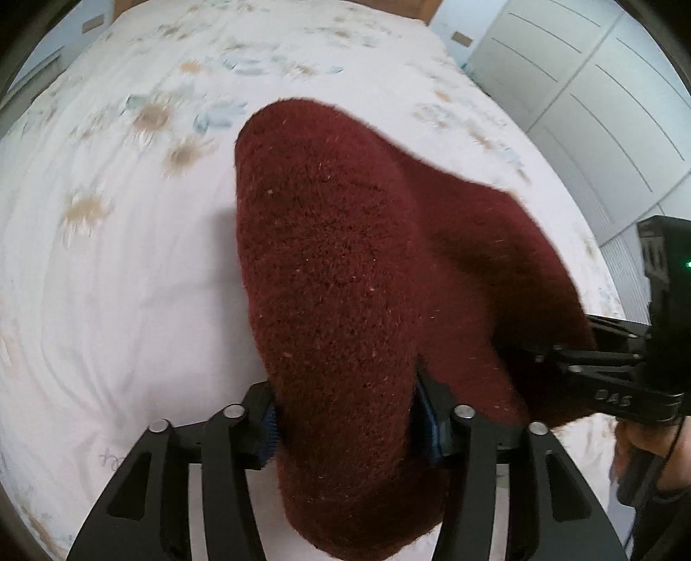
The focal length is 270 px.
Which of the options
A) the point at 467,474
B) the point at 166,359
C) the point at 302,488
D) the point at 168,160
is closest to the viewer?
the point at 467,474

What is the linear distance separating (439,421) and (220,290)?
16.2 centimetres

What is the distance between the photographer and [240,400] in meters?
0.15

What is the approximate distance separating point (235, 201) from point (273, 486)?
0.725ft

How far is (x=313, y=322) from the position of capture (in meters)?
0.08

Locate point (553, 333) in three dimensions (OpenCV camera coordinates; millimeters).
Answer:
(141, 29, 141)

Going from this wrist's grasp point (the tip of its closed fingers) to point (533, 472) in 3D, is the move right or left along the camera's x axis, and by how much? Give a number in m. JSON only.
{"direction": "right", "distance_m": 0.049}

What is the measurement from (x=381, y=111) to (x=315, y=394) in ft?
1.37

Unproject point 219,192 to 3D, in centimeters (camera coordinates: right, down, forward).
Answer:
(-11.1, -8.6, 20.2)

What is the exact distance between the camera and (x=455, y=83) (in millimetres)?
630

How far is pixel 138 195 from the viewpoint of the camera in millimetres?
175

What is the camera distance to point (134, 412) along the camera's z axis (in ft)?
0.40

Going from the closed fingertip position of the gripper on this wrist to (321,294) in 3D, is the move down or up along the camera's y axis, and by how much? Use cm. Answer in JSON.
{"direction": "up", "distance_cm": 3.4}

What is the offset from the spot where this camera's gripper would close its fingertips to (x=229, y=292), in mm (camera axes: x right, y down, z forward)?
(-83, -33, 46)

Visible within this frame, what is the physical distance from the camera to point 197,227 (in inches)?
7.30

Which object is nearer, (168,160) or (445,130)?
(168,160)

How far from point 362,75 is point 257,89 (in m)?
0.24

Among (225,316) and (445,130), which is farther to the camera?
(445,130)

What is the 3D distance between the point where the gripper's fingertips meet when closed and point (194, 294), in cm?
11.8

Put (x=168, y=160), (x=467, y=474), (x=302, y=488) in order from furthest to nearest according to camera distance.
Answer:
(x=168, y=160), (x=302, y=488), (x=467, y=474)

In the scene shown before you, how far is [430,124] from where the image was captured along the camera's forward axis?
378mm

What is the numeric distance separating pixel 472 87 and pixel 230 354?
112.8 centimetres

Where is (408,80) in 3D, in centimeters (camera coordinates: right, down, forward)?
(14.6, -50.1, 47.5)

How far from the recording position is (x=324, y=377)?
0.261ft

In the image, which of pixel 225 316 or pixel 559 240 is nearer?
pixel 225 316

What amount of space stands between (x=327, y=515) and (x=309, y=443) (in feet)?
0.12

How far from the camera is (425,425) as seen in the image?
7.5 centimetres
